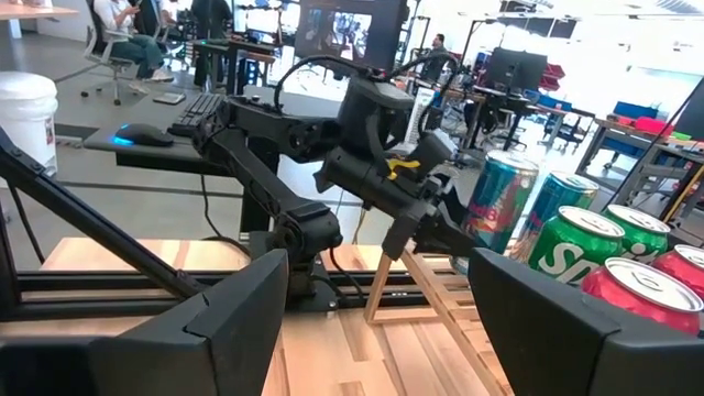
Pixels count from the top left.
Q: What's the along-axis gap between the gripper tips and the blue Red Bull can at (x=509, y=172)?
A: 0.249 m
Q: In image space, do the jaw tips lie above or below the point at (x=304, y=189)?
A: Below
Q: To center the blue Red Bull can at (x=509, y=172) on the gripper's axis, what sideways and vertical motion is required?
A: Right by 0.151 m, down by 0.043 m
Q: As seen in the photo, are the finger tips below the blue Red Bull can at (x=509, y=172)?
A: Yes
